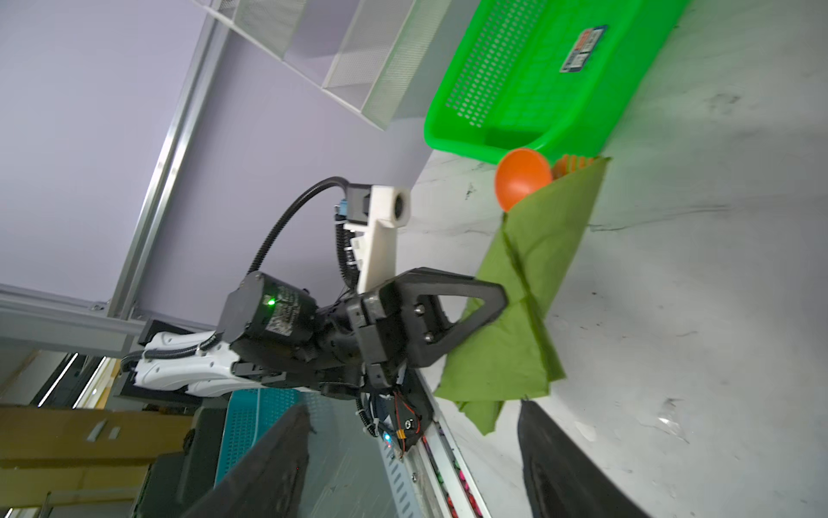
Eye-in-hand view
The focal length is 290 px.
Compared with the fingertips, the green paper at x=504, y=364 sits off to the side by 68 mm right.
In the gripper's forward direction, the gap from the tips to the green paper at x=504, y=364 measures 84 mm.
